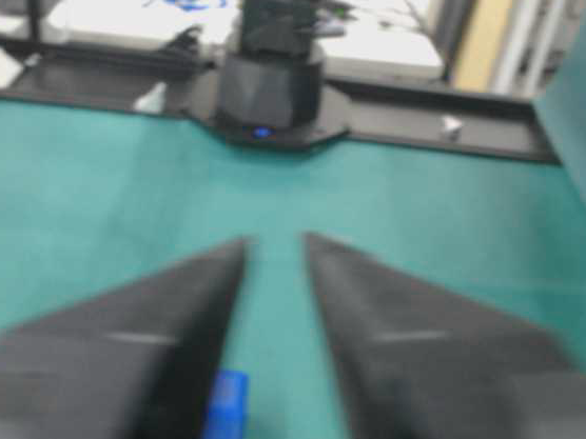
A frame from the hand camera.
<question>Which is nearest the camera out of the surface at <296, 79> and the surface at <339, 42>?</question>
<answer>The surface at <296, 79> sits closer.</answer>
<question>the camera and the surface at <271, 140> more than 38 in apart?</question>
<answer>No</answer>
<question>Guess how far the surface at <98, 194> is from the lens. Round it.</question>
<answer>It's about 25 in away.</answer>
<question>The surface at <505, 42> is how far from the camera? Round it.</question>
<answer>Close to 79 in.</answer>
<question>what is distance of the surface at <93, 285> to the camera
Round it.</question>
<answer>Depth: 21 in.</answer>
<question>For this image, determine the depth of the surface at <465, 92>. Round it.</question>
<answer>It's 35 in away.</answer>
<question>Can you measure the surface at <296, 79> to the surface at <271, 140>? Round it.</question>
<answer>They're about 3 in apart.</answer>
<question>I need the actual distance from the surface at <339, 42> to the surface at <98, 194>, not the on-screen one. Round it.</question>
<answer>22 in</answer>
